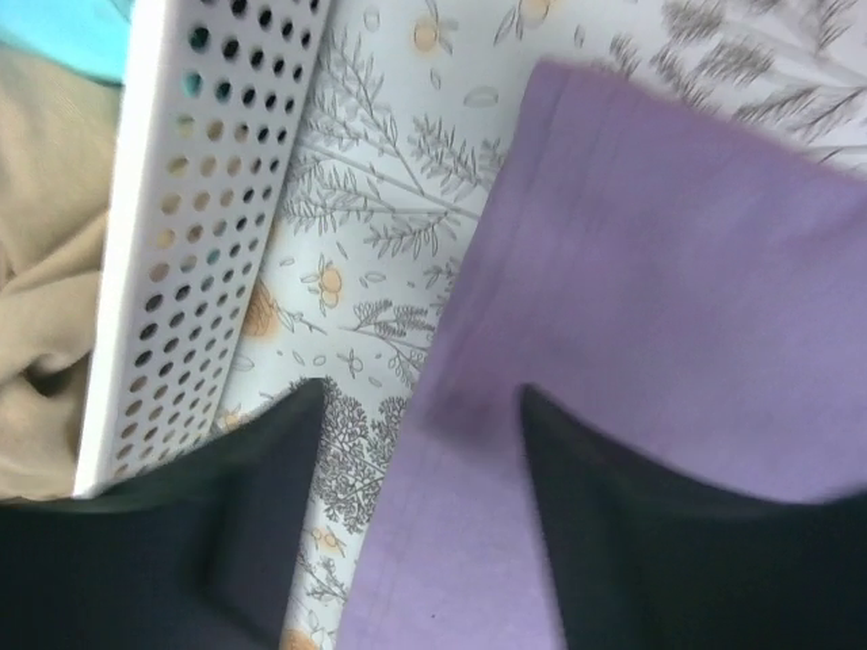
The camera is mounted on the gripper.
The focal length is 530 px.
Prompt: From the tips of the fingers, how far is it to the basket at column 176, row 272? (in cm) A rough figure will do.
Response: 9 cm

